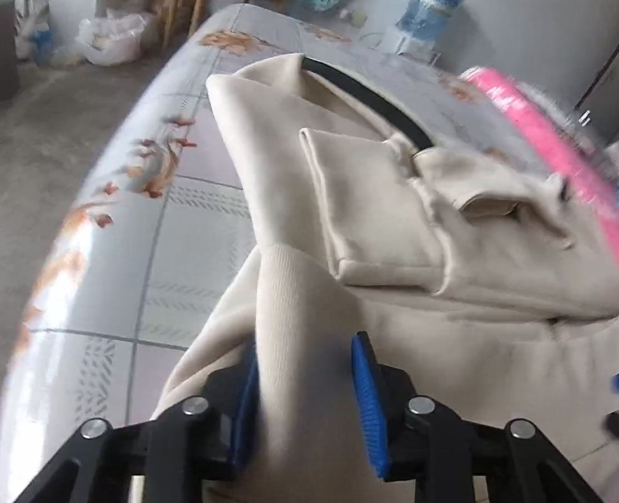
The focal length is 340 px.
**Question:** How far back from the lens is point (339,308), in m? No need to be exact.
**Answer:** Roughly 0.13 metres.

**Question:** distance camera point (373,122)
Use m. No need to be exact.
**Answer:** Roughly 0.25 metres.

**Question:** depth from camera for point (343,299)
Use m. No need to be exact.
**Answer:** Roughly 0.13 metres.

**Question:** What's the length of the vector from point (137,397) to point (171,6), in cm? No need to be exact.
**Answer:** Roughly 169 centimetres.

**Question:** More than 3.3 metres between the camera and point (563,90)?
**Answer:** No.

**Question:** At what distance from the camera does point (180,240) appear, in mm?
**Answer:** Roughly 152 millimetres.

